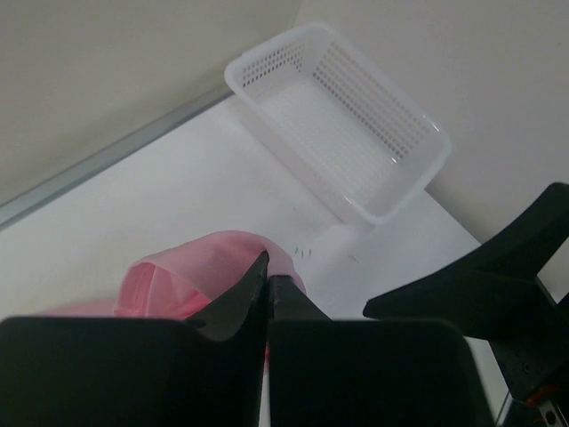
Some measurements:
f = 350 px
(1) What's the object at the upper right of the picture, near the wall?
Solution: It's a white plastic basket with perforated sides.
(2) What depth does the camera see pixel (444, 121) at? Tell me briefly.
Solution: 62.0 centimeters from the camera.
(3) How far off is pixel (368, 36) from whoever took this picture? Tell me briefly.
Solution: That's 61.7 centimeters.
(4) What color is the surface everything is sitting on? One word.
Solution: White
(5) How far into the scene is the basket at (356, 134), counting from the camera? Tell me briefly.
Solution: I'd say 69.3 centimeters.
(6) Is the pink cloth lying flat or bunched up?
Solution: The pink cloth is bunched up.
